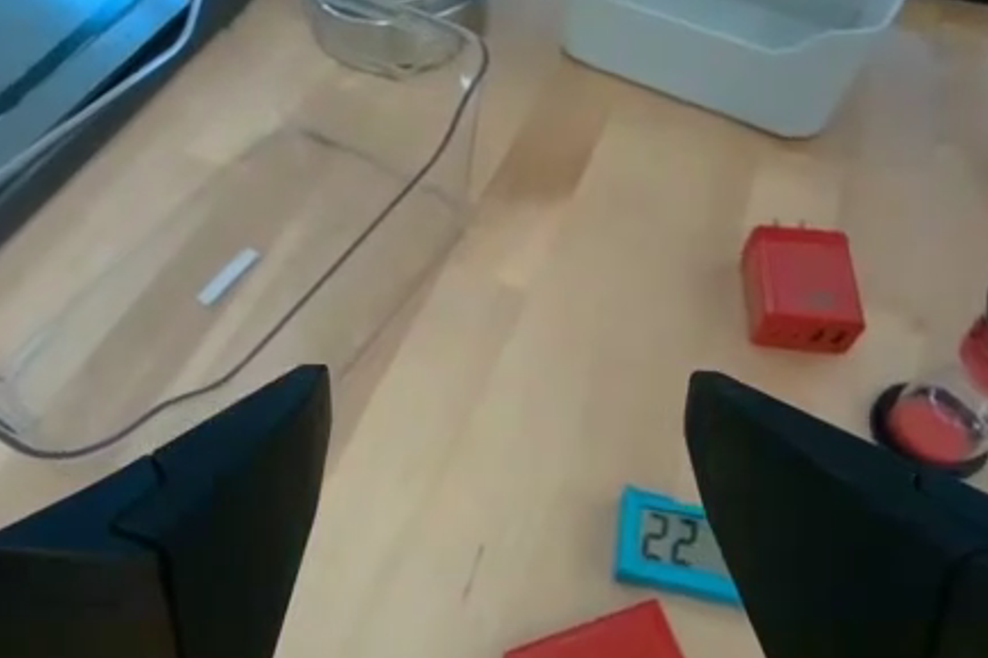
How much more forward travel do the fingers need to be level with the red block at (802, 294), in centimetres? 22.4 centimetres
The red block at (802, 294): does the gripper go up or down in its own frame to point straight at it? down
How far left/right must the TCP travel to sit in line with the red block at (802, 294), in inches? 6.3 inches right
